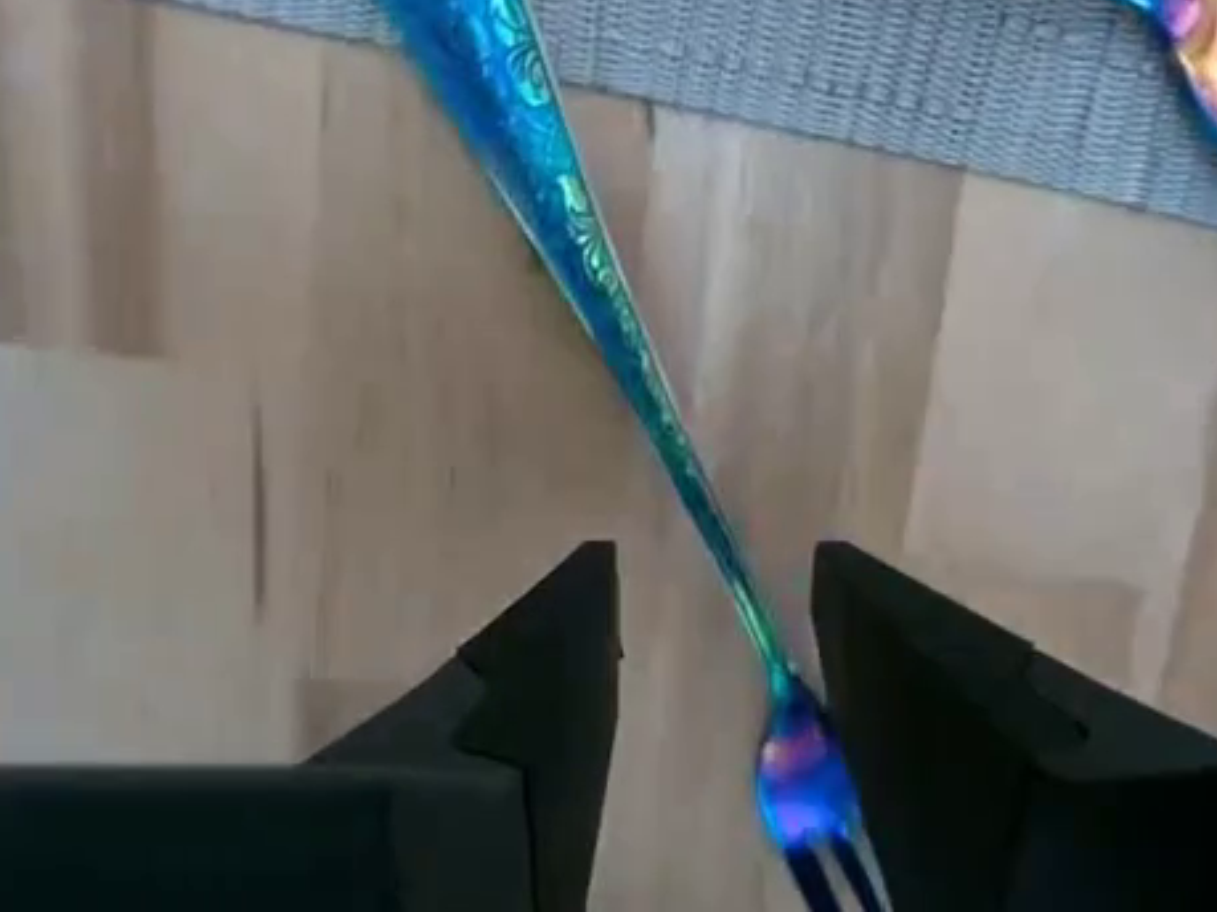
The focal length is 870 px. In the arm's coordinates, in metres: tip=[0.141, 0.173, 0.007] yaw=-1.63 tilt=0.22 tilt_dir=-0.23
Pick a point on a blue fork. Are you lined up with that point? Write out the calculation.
Blue fork: at (595, 303)
Spot straight below the gripper: (714, 548)
Offset right in the picture ≈ -0.017 m
Offset up in the picture ≈ 0.035 m
Picture right, in the arm's axes = (cos(yaw), sin(yaw)) = (cos(-1.63), sin(-1.63)) = (-0.059, -0.998)
Picture up, in the arm's axes = (-sin(yaw), cos(yaw)) = (0.998, -0.059)
Move = offset right × picture right + offset up × picture up = -0.017 × (-0.059, -0.998) + 0.035 × (0.998, -0.059) = (0.036, 0.015) m
Target = tip + move = (0.141, 0.173) + (0.036, 0.015) = (0.177, 0.188) m
Distance to move = √(0.036² + 0.015²) = 0.039 m
Lined up (within 0.02 m)? 0.039 ≥ 0.02, so no
